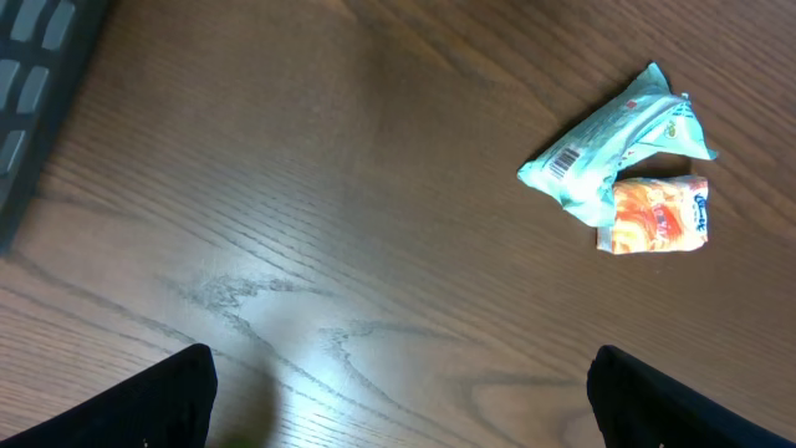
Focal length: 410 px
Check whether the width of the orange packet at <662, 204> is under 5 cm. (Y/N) N
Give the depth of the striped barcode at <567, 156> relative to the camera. 27.8 cm.
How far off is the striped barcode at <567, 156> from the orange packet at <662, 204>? About 8.2 cm.
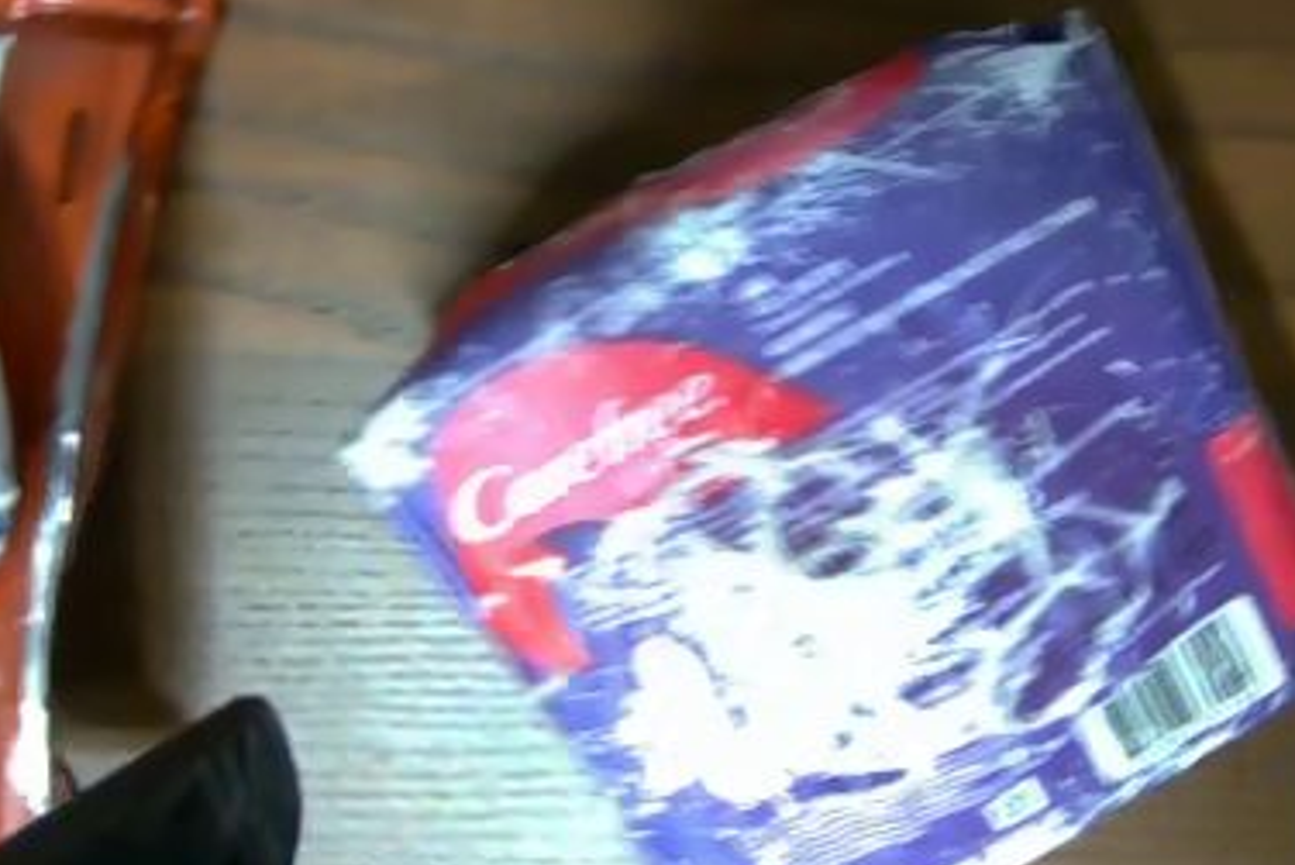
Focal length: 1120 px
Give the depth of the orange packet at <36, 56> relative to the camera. 17.3 cm.
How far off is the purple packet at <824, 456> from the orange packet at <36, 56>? About 13.7 cm.
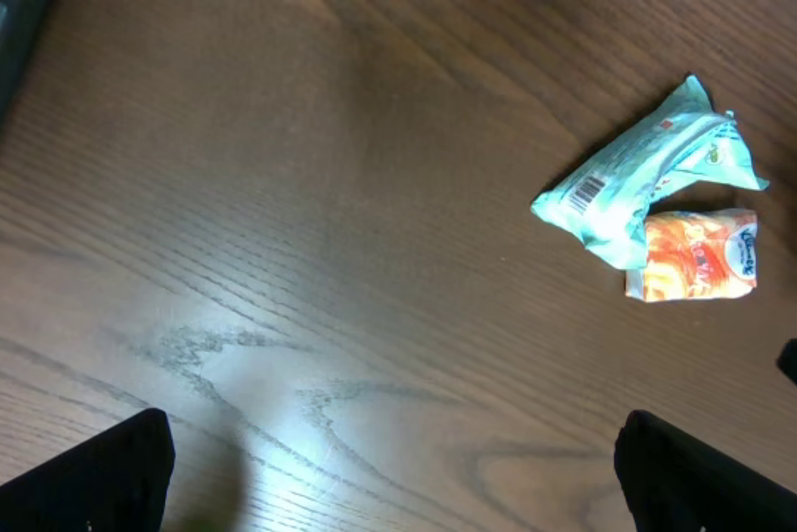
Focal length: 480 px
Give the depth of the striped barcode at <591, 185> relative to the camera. 27.8 cm.
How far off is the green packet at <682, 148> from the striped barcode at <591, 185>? About 5.0 cm.
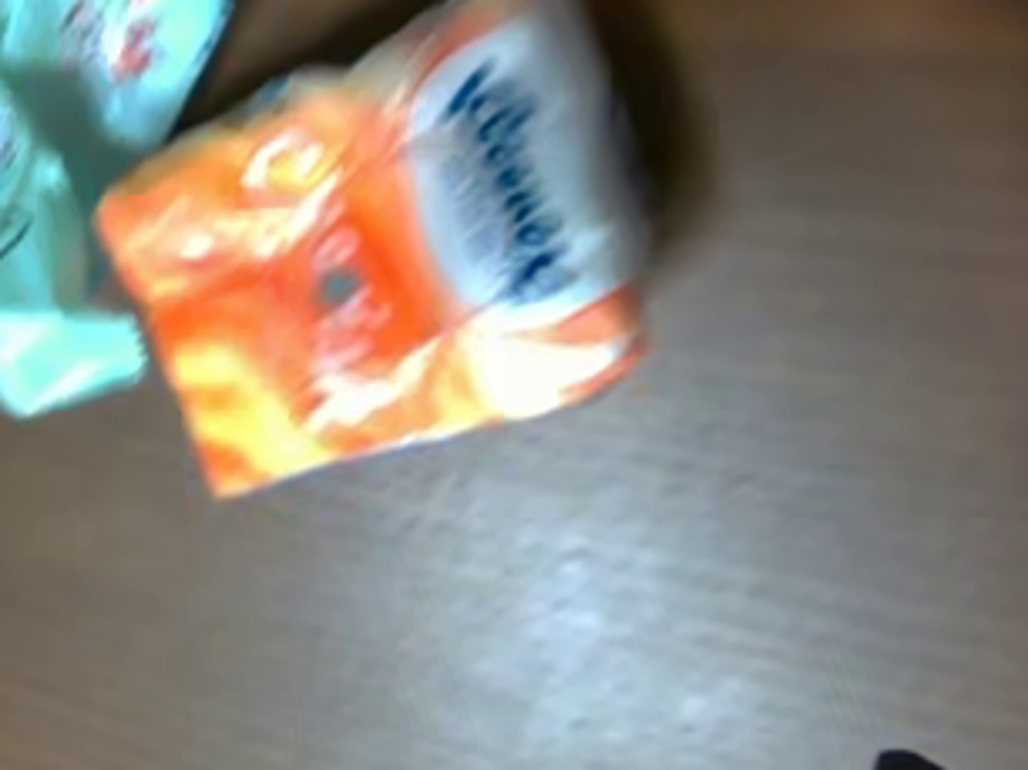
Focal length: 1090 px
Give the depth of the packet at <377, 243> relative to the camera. 14.3 cm.
